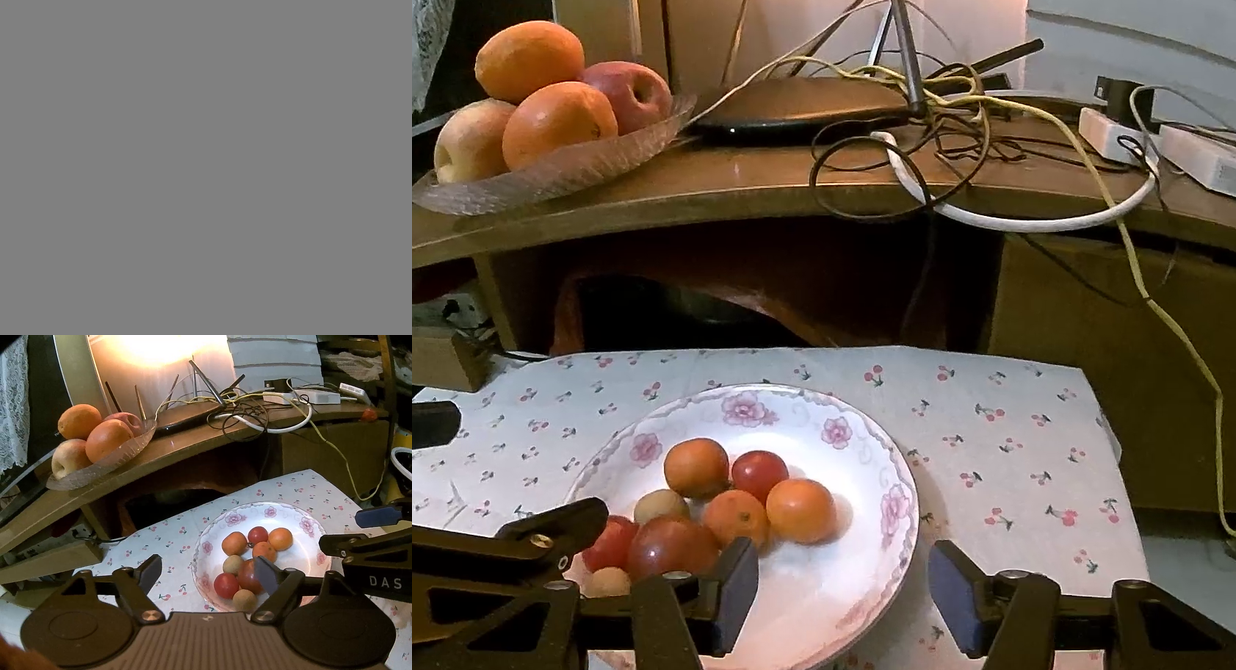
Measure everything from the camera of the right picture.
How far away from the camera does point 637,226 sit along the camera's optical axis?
1.149 feet

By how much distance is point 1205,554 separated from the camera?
0.506 m

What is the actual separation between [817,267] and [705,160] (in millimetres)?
130

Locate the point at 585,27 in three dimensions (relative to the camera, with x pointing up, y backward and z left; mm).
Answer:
(332, -469, 249)

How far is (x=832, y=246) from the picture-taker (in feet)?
1.568

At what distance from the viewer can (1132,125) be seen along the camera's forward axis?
0.399 metres

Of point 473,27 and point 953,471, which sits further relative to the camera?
point 473,27

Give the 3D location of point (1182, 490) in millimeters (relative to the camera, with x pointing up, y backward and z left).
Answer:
(-130, -405, -328)

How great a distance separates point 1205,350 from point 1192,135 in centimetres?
23.6

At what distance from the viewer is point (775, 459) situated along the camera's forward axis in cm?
27.8

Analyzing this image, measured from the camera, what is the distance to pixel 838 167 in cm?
36.1

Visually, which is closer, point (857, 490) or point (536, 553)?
point (536, 553)

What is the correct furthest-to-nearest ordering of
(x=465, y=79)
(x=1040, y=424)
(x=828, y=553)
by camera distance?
1. (x=465, y=79)
2. (x=1040, y=424)
3. (x=828, y=553)

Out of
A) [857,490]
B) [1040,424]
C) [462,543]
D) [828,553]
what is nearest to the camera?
[462,543]

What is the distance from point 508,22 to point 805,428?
0.568 m

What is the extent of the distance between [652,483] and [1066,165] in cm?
37.6

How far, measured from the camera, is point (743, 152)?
0.424 metres

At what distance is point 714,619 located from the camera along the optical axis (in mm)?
83

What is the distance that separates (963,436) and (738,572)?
235mm

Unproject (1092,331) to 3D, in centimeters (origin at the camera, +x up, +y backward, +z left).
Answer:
(0.7, -35.3, -18.8)

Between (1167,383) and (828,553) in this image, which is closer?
(828,553)

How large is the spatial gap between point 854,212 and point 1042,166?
163 mm

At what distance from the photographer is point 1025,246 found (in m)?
0.337
